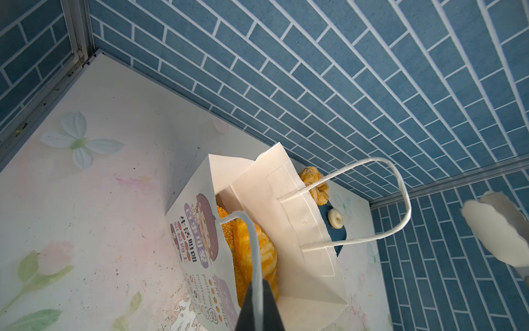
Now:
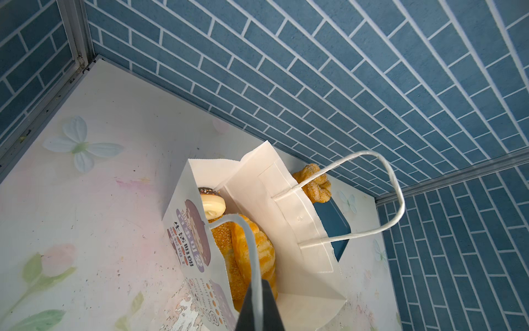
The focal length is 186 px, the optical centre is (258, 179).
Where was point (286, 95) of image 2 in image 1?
[287, 98]
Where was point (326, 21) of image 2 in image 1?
[330, 27]
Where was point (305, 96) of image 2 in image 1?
[306, 100]
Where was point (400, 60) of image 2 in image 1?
[400, 70]
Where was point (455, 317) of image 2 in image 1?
[443, 319]
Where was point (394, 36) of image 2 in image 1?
[395, 46]
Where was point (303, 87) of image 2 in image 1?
[305, 91]
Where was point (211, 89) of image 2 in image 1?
[213, 89]
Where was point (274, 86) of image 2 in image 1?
[277, 89]
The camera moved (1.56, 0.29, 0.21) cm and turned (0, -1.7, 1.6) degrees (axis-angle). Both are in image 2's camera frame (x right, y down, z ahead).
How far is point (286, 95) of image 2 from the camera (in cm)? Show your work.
In image 1: (287, 98)
Lens distortion: small, but non-square pixels can throw off triangulation
Depth: about 53.2 cm
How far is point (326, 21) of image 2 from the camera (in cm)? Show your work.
In image 1: (330, 27)
Lens distortion: small, but non-square pixels can throw off triangulation
Depth: about 37.9 cm
